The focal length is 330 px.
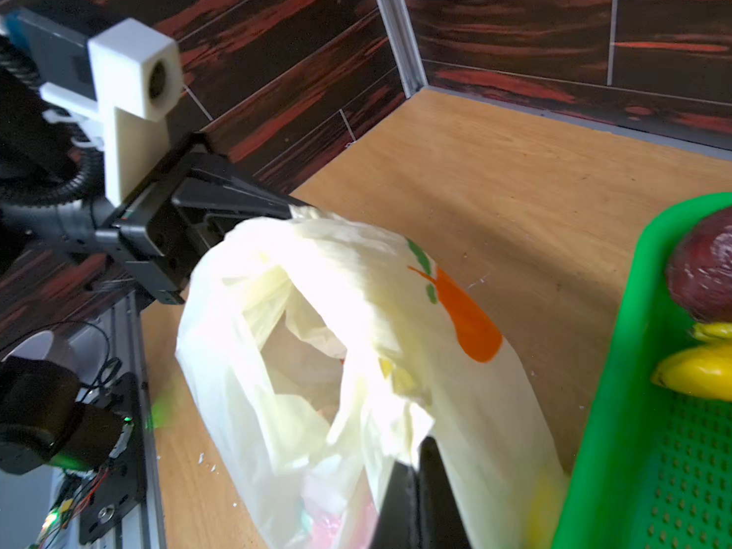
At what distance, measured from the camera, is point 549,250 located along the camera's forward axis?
0.359 meters

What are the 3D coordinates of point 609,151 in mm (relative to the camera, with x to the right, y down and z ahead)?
(326, -155, 399)

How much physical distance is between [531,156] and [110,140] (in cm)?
47.2

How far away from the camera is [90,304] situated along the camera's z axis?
698 millimetres

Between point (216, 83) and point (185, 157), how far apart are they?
1.583 ft

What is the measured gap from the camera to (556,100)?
0.497m

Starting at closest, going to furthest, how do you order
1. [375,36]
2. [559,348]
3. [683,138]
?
[559,348], [683,138], [375,36]

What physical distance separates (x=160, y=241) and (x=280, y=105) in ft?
1.864

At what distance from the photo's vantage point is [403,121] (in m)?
0.675

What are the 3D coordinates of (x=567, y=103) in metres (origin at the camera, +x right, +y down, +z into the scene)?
(0.323, -0.257, 0.483)

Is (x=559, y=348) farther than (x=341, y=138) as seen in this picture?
No

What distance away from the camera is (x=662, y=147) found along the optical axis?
0.365 meters

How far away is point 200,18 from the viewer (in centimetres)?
57.1

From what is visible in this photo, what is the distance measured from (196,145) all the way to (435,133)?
18.12 inches

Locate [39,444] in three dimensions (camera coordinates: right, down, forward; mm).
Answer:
(-330, 163, 401)

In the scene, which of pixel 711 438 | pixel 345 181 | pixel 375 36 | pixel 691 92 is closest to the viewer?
pixel 711 438

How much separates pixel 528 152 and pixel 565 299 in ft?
0.816

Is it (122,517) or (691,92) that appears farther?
(122,517)

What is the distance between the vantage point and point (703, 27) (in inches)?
11.44

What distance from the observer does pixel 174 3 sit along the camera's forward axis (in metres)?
0.550

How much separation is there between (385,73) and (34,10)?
2.339ft

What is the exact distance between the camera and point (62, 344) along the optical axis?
0.592 m

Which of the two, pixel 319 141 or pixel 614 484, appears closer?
pixel 614 484
